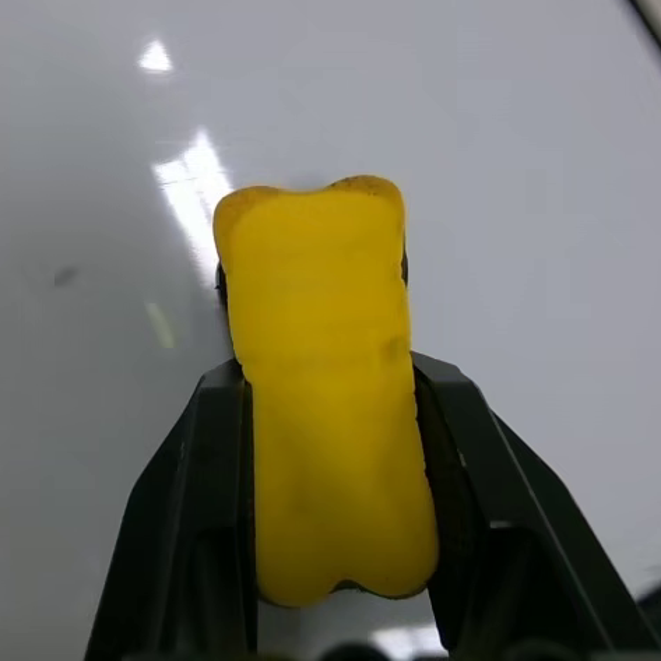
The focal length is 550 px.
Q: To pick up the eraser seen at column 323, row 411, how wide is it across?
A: 24 millimeters
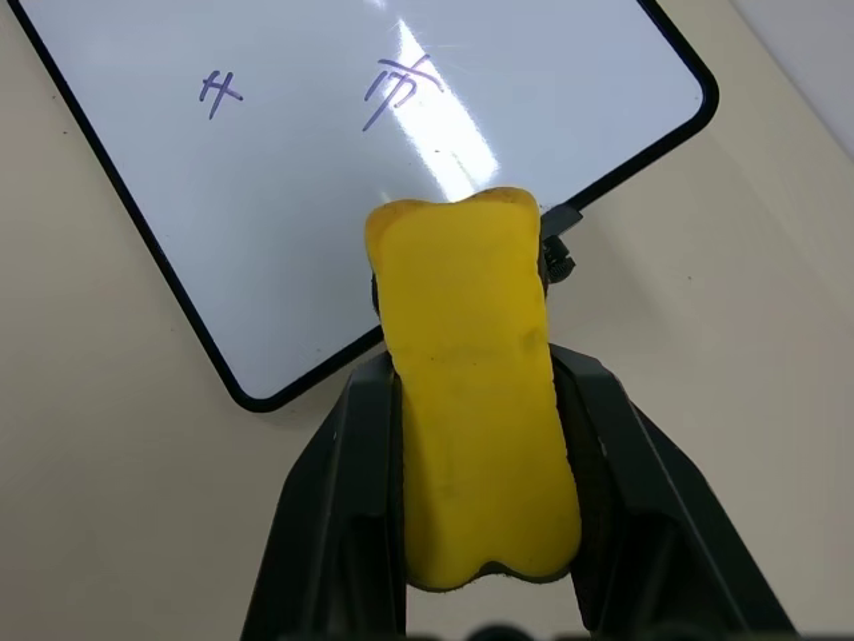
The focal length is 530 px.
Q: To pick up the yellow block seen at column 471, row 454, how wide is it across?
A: 22 millimeters
